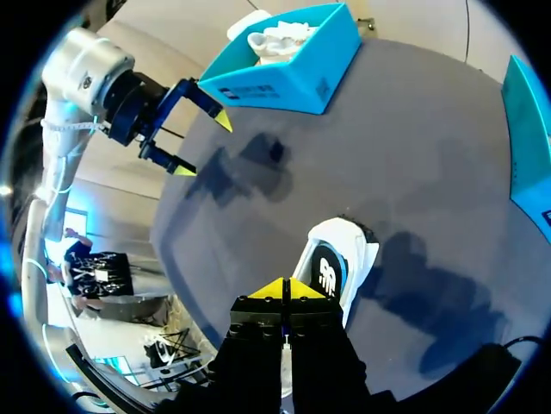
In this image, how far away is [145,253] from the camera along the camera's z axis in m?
1.51

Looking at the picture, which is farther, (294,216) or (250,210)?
(250,210)

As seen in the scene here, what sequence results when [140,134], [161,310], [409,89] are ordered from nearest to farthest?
1. [140,134]
2. [409,89]
3. [161,310]

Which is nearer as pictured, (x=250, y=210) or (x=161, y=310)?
(x=250, y=210)

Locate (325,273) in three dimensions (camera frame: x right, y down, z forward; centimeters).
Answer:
(4.5, 7.2, 20.1)

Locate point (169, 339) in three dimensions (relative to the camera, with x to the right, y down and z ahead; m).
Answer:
(-1.430, 1.539, 1.433)

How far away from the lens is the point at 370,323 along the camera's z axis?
22.3 centimetres

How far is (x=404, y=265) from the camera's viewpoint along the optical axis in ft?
0.71

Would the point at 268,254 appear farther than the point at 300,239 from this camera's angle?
Yes

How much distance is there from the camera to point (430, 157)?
0.21 metres

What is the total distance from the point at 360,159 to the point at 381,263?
0.17 metres

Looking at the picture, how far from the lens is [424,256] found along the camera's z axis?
0.666ft

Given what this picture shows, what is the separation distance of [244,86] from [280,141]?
0.16m

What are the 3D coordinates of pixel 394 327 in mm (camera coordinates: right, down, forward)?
(166, 178, 202)

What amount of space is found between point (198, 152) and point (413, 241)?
24.87 inches

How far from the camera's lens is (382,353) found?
0.20 m

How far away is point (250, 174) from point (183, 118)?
132.7cm

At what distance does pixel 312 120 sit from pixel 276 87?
0.10 meters

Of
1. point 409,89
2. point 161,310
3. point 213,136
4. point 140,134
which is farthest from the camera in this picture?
point 161,310

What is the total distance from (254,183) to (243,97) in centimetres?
23.7

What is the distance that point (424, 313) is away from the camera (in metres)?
0.18

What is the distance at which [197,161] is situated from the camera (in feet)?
1.73

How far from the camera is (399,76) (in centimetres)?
24.6
